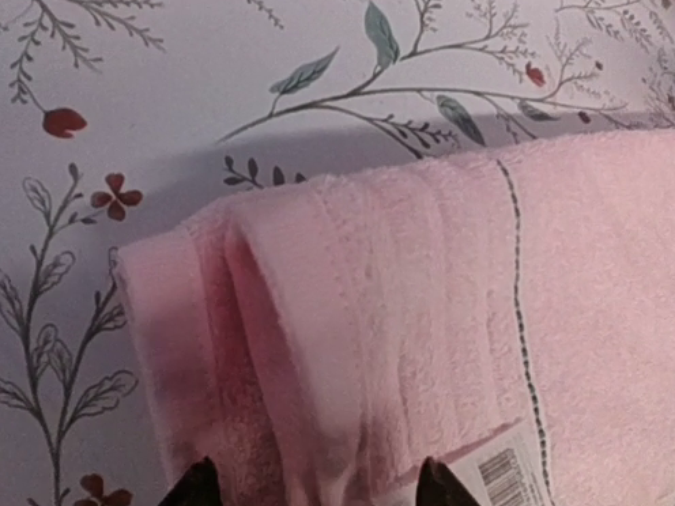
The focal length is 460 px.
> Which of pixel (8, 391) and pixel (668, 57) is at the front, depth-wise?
Pixel (8, 391).
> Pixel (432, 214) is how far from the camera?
105 mm.
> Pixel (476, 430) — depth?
108 mm.
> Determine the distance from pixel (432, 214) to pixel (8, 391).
109 mm.
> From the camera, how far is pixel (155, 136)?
113 mm.
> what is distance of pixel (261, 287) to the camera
87 mm.
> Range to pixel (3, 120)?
98 mm.
